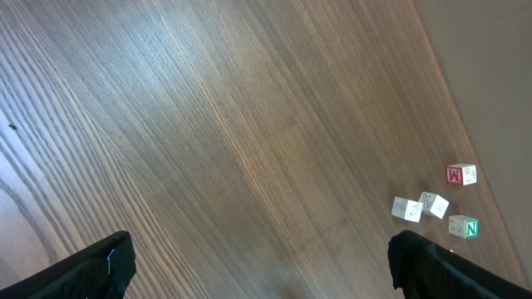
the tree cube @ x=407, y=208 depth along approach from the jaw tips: 25.9 cm
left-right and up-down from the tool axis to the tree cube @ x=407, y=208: 21.4 cm to the right, 18.7 cm down
